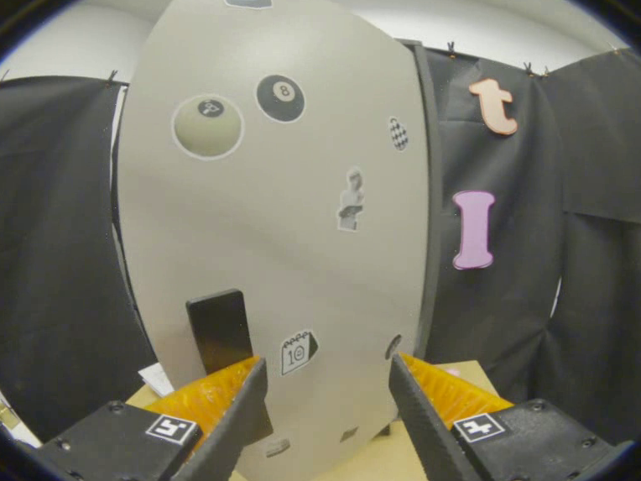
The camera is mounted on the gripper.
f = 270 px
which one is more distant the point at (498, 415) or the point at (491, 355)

The point at (491, 355)

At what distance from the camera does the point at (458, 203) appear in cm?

Around 83.2cm

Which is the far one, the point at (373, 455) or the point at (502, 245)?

The point at (502, 245)

